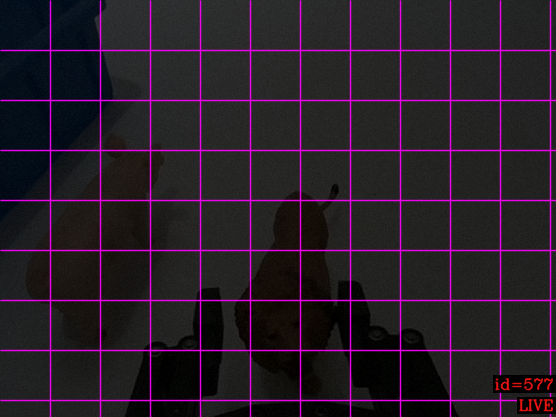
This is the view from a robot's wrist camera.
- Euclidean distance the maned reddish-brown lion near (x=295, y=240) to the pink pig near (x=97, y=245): 82mm
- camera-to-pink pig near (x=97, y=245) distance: 196mm
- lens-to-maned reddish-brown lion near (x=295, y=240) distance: 175mm
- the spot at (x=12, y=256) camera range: 243mm
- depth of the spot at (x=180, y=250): 246mm
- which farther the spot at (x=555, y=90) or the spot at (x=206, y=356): the spot at (x=555, y=90)
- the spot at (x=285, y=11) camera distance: 403mm
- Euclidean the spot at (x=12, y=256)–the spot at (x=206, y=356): 148mm
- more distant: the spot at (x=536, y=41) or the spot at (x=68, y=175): the spot at (x=536, y=41)
